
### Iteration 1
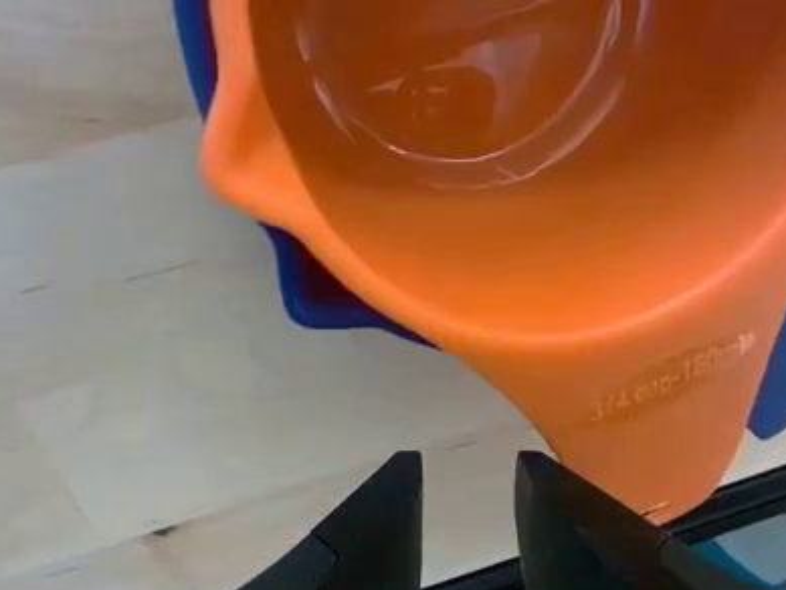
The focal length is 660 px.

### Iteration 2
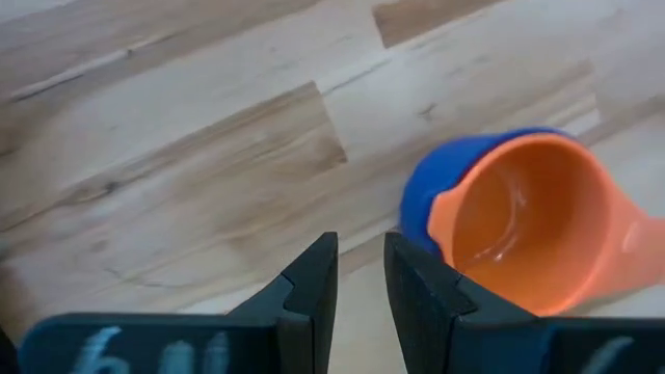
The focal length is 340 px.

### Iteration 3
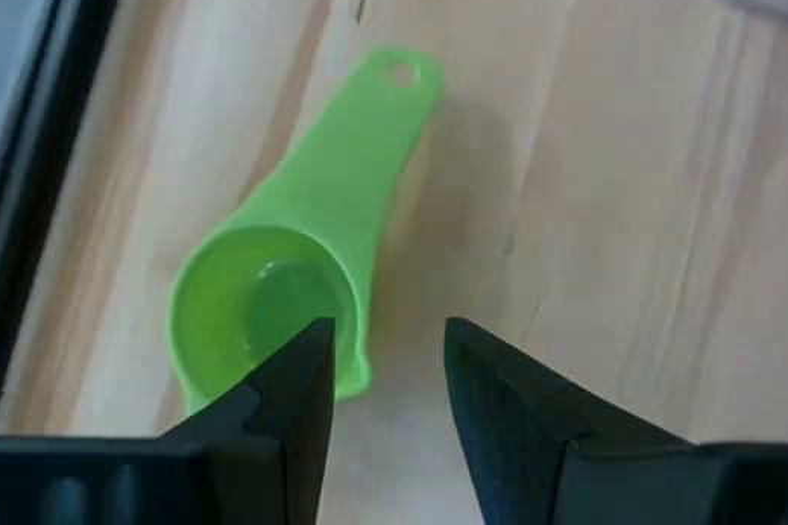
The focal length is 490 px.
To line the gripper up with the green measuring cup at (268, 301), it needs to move four centimetres to the left.
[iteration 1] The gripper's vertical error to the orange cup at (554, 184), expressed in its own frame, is five centimetres up.
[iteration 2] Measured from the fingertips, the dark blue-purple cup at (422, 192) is five centimetres away.
